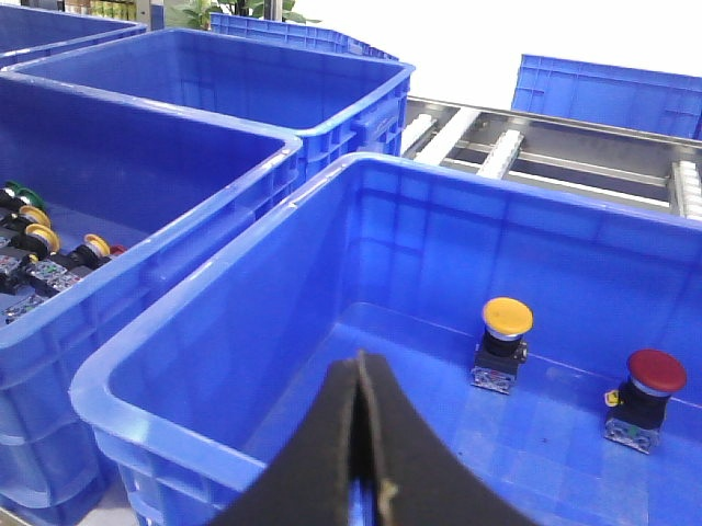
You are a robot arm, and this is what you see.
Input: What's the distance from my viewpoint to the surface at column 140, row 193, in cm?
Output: I'd say 59.6 cm.
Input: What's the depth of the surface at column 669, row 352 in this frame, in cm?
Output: It's 43.9 cm away.
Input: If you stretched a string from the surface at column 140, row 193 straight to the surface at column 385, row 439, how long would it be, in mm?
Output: Close to 573 mm.
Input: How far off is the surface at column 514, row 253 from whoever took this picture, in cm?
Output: Roughly 45.2 cm from the viewpoint.
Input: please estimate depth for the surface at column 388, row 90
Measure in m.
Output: About 0.656 m from the camera.
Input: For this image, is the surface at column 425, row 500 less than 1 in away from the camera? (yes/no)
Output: no
